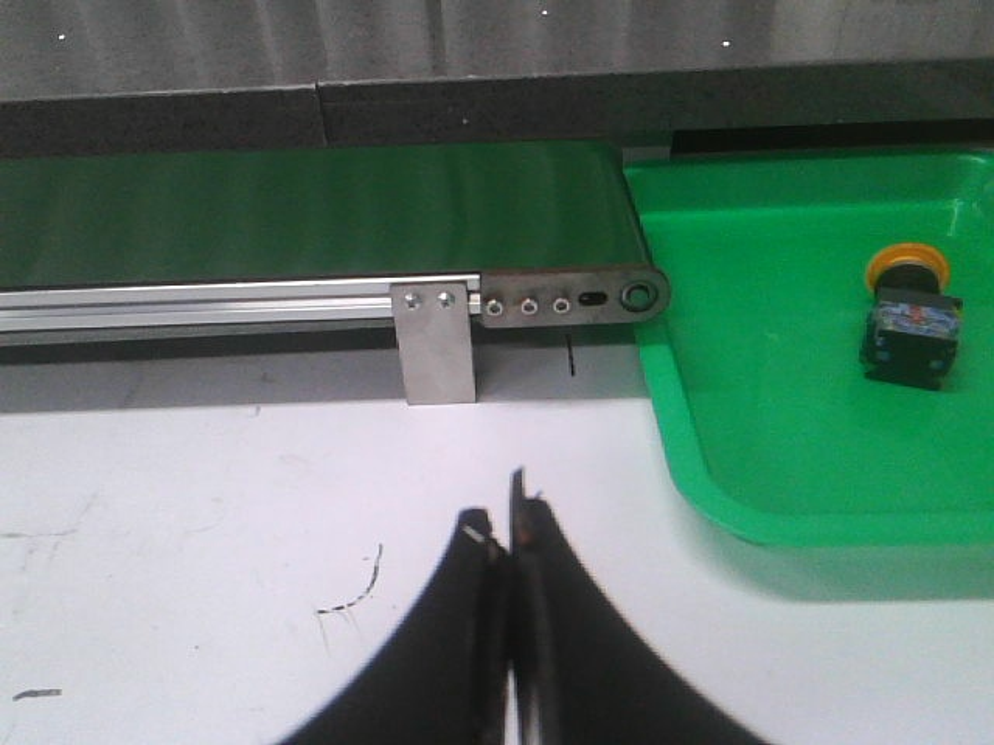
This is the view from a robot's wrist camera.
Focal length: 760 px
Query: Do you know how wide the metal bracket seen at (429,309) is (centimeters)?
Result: 3.1 cm
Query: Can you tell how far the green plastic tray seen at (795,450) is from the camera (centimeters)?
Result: 32.8 cm
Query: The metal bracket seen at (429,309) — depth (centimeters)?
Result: 33.2 cm
